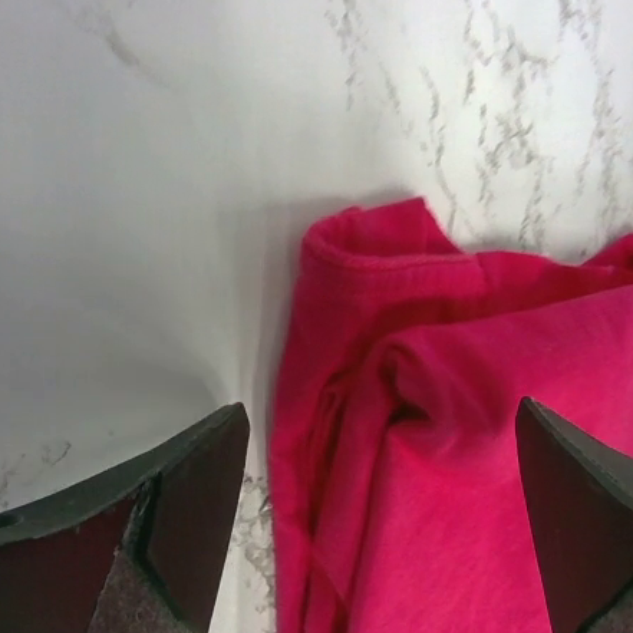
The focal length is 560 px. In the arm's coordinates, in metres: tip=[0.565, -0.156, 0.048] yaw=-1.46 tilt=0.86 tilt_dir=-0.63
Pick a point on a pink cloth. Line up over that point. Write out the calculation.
Pink cloth: at (421, 338)
Spot straight below the gripper: (348, 401)
Offset right in the picture ~ 0.019 m
Offset up in the picture ~ 0.017 m
Picture right, in the arm's axes = (cos(yaw), sin(yaw)) = (cos(-1.46), sin(-1.46)) = (0.111, -0.994)
Picture up, in the arm's axes = (-sin(yaw), cos(yaw)) = (0.994, 0.111)
Move = offset right * picture right + offset up * picture up = 0.019 * (0.111, -0.994) + 0.017 * (0.994, 0.111) = (0.019, -0.017) m
Goal = tip + move = (0.565, -0.156) + (0.019, -0.017) = (0.584, -0.173) m
Length of the move = sqrt(0.019**2 + (-0.017)**2) = 0.025 m
Lined up before the move (within 0.02 m)? 0.025 >= 0.02, so no
